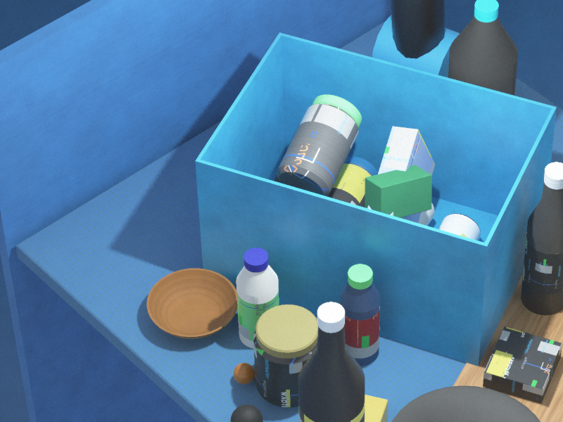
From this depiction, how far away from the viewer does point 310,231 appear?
255.1cm

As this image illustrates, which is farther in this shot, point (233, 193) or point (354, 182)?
point (354, 182)

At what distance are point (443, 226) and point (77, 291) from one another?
0.486 meters

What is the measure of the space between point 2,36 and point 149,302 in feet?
5.647

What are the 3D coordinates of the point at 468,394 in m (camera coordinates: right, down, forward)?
(0.230, 0.225, 2.545)

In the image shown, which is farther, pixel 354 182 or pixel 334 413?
pixel 354 182

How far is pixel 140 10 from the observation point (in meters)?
2.687

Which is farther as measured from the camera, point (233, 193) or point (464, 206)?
point (464, 206)

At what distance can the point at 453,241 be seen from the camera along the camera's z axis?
2.456 m

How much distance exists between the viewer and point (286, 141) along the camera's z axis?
2845mm

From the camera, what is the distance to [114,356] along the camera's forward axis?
3.079 metres

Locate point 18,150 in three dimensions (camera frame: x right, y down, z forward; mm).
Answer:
(-340, -78, 2675)

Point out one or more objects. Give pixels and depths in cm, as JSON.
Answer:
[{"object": "bottle", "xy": [545, 248], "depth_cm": 256.5}]

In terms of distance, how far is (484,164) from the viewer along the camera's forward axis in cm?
271.8

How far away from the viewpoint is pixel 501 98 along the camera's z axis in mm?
2624

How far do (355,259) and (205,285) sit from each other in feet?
0.773

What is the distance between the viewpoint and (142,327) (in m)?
2.656

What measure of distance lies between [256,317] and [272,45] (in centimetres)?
36.7
